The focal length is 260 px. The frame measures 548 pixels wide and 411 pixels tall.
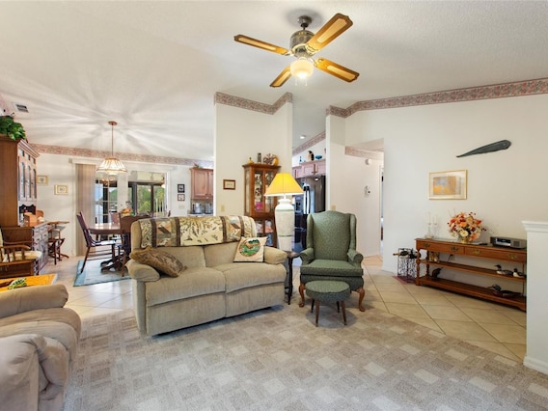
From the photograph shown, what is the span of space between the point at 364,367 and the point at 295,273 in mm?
2560

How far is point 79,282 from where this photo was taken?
3.99 metres

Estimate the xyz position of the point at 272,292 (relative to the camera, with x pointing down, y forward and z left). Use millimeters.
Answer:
(967, 2833, 11)

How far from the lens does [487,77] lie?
3093 mm

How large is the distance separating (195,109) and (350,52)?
276cm

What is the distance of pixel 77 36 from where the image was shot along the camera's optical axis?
8.38 feet

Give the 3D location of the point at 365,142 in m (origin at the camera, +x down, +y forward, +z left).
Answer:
(-1.17, 4.65, -1.69)

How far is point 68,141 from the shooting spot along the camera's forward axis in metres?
5.97

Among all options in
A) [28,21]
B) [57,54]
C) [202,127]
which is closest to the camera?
[28,21]

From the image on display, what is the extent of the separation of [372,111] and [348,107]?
19.6 inches

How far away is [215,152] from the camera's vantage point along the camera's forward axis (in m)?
4.09

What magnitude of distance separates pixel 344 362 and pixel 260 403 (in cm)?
73

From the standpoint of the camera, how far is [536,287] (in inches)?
71.4

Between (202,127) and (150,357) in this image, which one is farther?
(202,127)

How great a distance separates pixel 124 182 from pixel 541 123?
839 centimetres

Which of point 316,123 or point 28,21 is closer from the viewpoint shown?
point 28,21

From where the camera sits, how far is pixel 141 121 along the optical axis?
4.94m

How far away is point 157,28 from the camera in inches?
96.4

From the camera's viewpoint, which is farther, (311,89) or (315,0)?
(311,89)

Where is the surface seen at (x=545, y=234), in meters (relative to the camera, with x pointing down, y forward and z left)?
(0.21, 1.78, -1.97)

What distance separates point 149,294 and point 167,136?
4.55 m

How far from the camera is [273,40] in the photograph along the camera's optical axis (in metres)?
2.62

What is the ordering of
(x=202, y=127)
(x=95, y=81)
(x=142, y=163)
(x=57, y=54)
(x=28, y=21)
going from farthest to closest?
(x=142, y=163) > (x=202, y=127) > (x=95, y=81) > (x=57, y=54) > (x=28, y=21)
